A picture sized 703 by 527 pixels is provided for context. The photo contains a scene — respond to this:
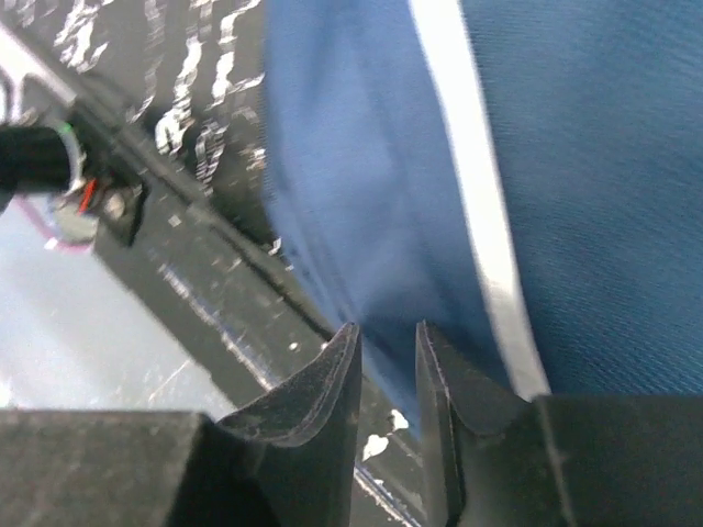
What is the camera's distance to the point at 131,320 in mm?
477

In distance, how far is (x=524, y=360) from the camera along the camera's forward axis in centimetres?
13.7

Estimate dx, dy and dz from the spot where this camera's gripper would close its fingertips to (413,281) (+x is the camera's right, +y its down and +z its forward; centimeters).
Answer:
(1.4, -1.3, 0.8)

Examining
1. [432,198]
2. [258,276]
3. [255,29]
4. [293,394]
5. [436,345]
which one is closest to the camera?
[293,394]

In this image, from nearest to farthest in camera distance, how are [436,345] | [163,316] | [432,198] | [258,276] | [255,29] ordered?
1. [436,345]
2. [432,198]
3. [255,29]
4. [258,276]
5. [163,316]

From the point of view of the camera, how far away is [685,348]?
11.1cm

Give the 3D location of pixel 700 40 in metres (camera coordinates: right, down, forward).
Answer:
(0.079, -0.051, 0.100)

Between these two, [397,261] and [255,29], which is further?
[255,29]

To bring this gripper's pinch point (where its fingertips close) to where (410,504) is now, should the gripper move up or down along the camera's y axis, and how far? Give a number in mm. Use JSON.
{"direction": "down", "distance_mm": 144}

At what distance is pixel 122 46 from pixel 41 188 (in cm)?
14.1

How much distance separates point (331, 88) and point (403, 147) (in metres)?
0.038

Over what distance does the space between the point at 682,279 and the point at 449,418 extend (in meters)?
0.080

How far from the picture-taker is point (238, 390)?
0.399 meters

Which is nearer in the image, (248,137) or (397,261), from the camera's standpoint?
(397,261)

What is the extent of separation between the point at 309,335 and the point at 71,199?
0.283 meters

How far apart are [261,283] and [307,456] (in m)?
0.308

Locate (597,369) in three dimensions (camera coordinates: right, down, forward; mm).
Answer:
(69, 30, 127)

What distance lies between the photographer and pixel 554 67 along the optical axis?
120 millimetres

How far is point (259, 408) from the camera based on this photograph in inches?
3.24

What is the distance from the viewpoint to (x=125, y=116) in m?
0.410

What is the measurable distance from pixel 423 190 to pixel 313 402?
0.281 ft

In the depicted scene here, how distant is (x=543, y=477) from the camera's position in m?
0.034

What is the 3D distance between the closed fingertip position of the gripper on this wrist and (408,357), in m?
0.024

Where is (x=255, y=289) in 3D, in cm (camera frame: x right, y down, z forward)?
(-7.0, 1.9, 36.3)

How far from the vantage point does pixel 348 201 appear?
17.0 cm

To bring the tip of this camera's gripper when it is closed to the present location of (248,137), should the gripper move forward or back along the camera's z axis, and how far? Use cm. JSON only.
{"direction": "forward", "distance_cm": 18.2}
